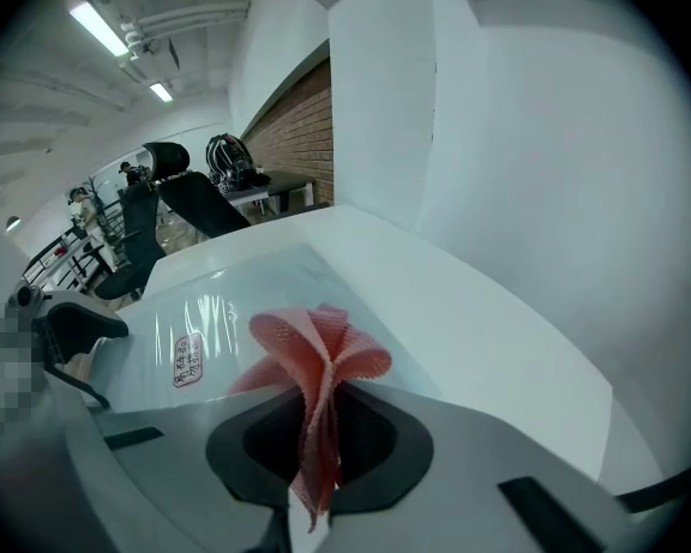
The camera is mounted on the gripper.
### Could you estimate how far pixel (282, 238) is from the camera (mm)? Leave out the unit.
406

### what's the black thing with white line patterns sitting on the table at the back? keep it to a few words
A backpack

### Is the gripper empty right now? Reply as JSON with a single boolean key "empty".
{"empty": false}

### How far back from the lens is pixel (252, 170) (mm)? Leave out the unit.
1085

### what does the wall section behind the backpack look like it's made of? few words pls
Brown brick

